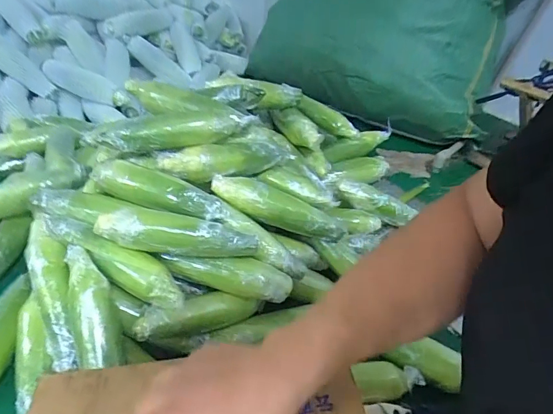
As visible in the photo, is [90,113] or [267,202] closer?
[267,202]

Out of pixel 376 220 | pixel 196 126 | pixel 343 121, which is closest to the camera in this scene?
pixel 196 126

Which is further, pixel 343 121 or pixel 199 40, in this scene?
pixel 199 40

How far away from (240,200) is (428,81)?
682mm

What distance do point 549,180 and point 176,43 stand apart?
1286 mm

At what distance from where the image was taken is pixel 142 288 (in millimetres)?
540

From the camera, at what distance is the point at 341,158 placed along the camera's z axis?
905 millimetres

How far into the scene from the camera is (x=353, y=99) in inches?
47.27

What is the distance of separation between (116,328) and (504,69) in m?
1.282

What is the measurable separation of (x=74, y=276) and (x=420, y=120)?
0.935 metres

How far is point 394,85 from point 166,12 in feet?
2.563

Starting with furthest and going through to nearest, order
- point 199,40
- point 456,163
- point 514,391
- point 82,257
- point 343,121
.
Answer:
point 199,40, point 456,163, point 343,121, point 82,257, point 514,391

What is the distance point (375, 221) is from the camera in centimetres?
82.9

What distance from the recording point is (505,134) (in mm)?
1141

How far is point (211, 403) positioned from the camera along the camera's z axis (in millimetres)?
286

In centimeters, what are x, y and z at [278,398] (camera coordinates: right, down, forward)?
(0.1, 14.1, 29.0)

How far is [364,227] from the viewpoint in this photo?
827mm

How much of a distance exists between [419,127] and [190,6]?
983mm

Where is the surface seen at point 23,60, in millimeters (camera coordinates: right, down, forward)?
(-668, -388, 1042)

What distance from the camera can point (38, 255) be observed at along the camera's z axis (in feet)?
1.826

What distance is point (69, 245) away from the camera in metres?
0.544

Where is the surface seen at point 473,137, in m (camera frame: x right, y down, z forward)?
(0.538, -0.188, 1.076)
